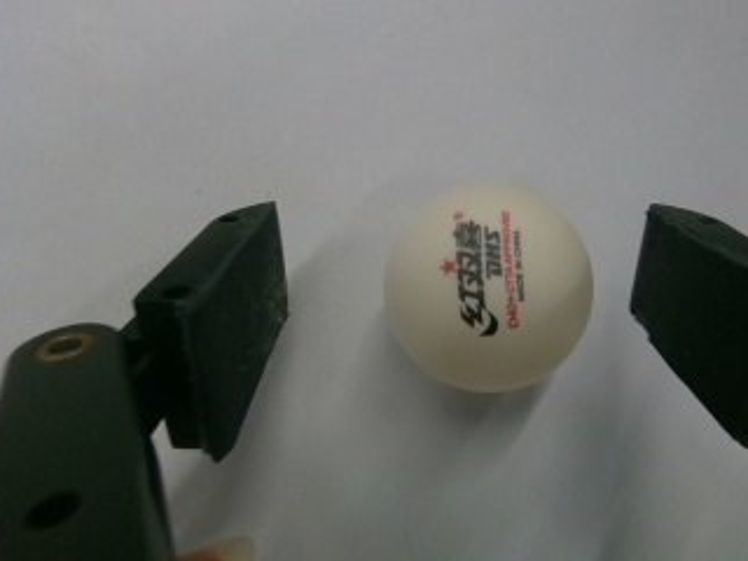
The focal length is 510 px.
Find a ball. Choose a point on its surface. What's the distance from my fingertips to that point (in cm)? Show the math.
Where the fingertips would meet: pixel (449, 258), depth: about 10.8 cm
Ball: pixel (489, 288), depth: about 7.9 cm
Forward = object depth - fingertip depth = 7.9 - 10.8 = -2.9 cm
Right of the fingertips: about 0.5 cm
Down from the fingertips: about 0.6 cm
Total distance = sqrt(forward^2 + right^2 + down^2) = sqrt((-2.9)^2 + 0.5^2 + 0.6^2) = 3.0 cm
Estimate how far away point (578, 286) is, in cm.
8.8
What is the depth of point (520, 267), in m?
0.08
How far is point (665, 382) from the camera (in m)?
0.12
